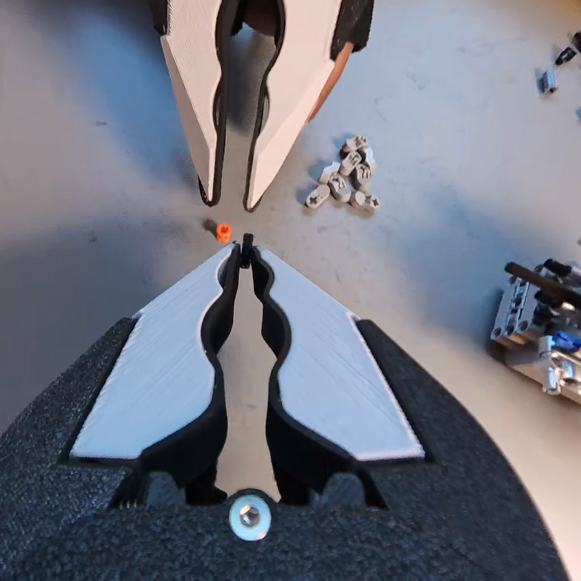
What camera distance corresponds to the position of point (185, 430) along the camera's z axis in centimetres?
6.6

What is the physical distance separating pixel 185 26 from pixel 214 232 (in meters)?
0.089

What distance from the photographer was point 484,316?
0.670 ft

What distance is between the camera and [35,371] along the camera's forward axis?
14.8 centimetres

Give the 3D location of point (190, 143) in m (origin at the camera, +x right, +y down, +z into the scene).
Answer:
(-0.044, -0.063, 0.150)

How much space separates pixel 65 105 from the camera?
190mm

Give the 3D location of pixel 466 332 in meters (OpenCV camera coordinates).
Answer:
(0.089, 0.022, 0.199)

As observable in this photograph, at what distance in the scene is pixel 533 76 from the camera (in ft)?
0.888

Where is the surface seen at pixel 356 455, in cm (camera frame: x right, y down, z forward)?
(1.1, 3.0, 6.6)

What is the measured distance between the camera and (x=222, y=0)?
129mm

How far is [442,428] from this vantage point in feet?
0.239

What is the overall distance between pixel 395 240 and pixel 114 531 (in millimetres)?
190

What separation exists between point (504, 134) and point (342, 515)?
0.269m

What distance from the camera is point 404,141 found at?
0.231m

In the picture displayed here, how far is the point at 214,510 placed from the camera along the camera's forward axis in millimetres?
52
